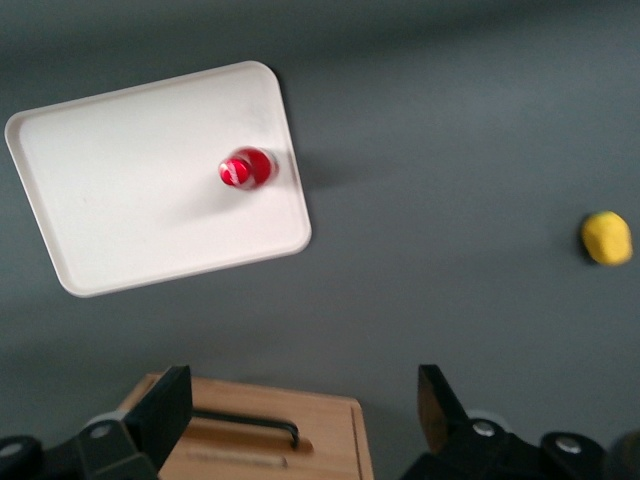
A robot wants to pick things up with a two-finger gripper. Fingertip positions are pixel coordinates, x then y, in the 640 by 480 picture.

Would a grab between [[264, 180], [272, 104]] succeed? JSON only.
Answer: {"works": false, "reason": "slips"}

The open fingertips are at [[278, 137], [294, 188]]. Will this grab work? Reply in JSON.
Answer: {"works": false, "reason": "misses"}

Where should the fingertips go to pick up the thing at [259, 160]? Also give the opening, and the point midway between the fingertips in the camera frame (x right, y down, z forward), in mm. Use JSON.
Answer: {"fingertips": [[241, 143], [252, 196]], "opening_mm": 53, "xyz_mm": [-78, -71, 390]}

